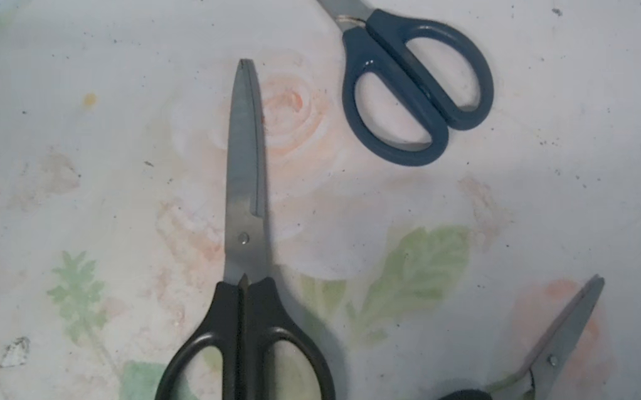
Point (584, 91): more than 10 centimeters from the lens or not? Yes.
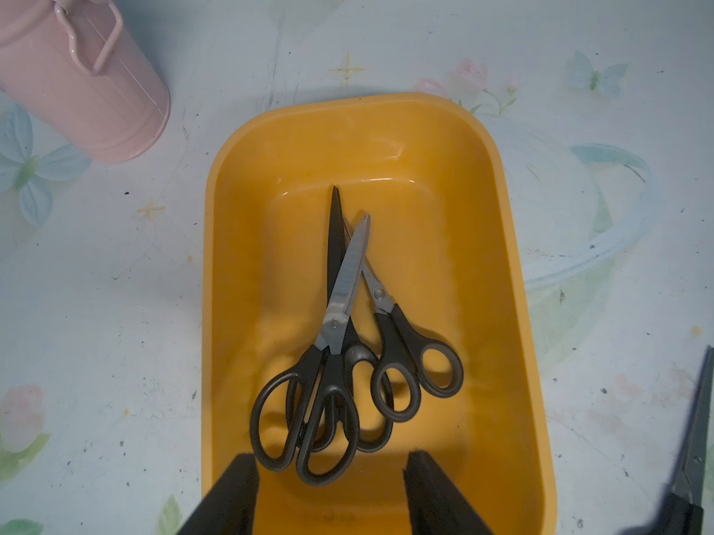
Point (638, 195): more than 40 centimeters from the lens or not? No.
